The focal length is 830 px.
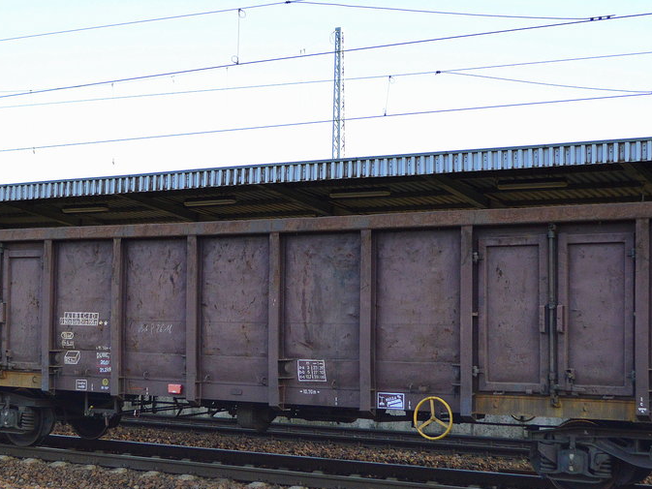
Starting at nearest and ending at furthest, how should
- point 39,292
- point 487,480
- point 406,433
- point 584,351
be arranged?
point 584,351
point 487,480
point 39,292
point 406,433

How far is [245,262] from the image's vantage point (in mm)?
9584

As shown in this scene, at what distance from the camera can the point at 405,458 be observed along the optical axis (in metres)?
11.4

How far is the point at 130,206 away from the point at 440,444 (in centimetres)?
921

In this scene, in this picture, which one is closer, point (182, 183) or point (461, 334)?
point (461, 334)

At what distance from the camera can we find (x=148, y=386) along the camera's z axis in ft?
33.1

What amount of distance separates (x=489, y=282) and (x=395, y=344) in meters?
1.22

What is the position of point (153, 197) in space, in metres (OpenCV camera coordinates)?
(-3.37, -0.93, 16.51)

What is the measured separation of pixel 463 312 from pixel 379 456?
407 cm

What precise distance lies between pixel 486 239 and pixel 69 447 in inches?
284

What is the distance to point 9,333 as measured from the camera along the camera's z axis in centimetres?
1119

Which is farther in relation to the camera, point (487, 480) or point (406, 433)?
point (406, 433)

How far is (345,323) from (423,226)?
1404 millimetres

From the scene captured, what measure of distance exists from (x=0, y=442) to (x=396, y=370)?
22.4 feet

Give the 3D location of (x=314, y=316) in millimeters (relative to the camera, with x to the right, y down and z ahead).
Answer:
(-125, 794, 9158)

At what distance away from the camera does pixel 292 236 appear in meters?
9.35

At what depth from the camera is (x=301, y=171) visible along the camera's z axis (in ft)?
46.5

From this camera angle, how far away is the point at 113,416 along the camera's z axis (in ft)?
38.4

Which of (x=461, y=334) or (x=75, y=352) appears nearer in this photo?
(x=461, y=334)

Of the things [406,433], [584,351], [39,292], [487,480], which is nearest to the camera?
[584,351]

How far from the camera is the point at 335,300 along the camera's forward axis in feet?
29.6

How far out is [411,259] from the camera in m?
8.66

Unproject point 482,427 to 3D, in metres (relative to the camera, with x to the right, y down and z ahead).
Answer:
(2.59, 3.02, 13.45)
